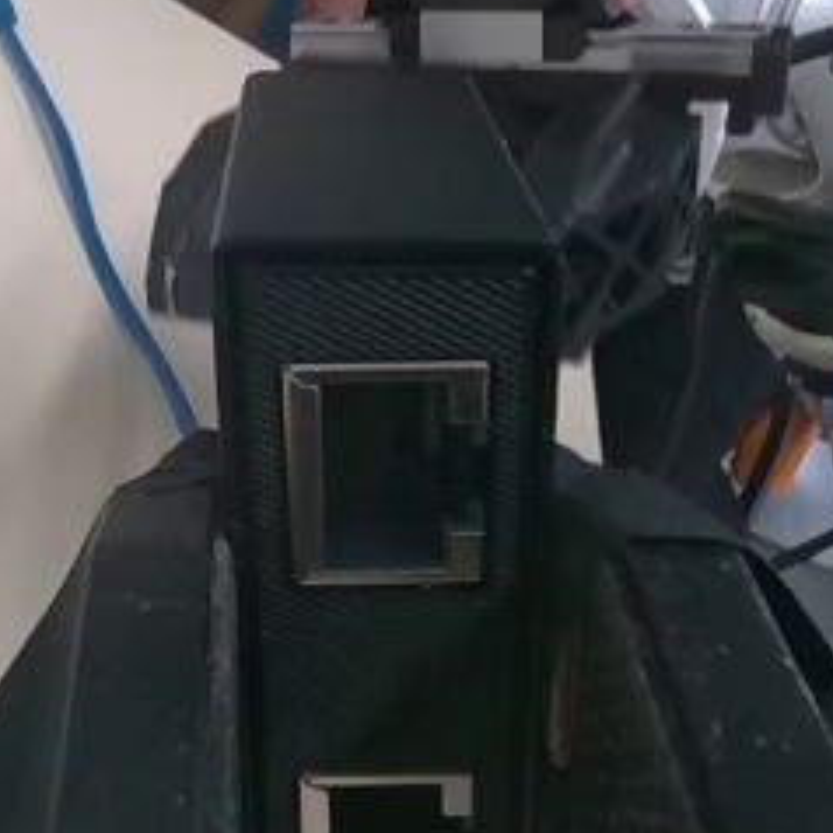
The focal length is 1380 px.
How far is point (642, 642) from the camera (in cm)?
7.0
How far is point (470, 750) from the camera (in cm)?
8.7
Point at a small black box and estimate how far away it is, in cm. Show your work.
Pixel: (383, 243)
Endpoints: (232, 540), (540, 540)
Size in pixels = 540 − 232 = 308 px
Physical size ≈ 1.9 cm
Depth = focal length × physical size / size in pixels = 1380 × 1.9 / 308 = 8.5 cm
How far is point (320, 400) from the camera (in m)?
0.08
